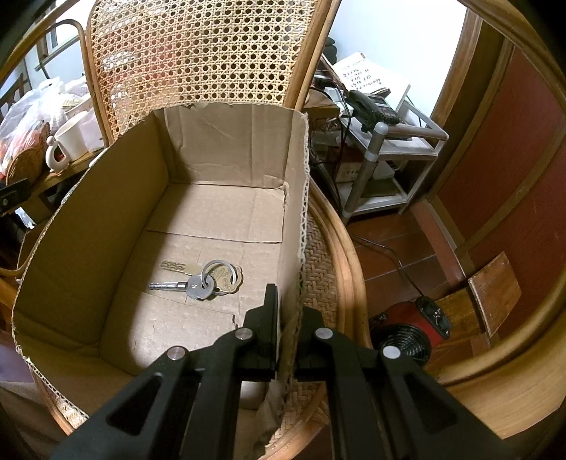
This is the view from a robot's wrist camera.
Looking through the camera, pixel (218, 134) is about 0.199 m away.
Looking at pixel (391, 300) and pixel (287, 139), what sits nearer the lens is pixel (287, 139).
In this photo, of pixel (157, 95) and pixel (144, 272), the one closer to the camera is pixel (144, 272).
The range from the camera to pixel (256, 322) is 0.088 m.
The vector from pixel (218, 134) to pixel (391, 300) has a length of 0.727 m.
